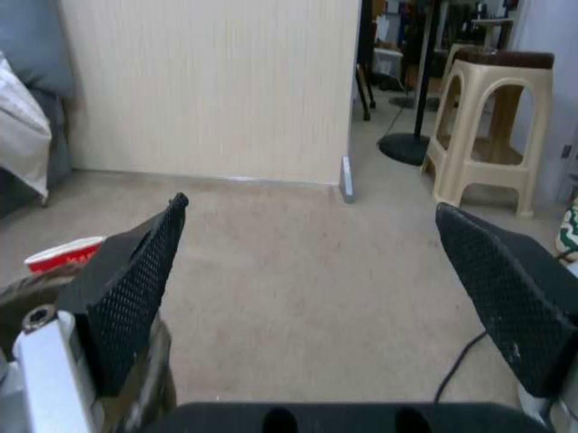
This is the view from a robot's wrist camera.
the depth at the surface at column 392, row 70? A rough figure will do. about 130 in
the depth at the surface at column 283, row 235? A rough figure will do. about 38 in
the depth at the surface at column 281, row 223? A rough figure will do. about 40 in
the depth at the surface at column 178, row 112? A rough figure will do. about 46 in
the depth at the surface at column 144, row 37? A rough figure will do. about 43 in
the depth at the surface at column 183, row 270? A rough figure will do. about 32 in
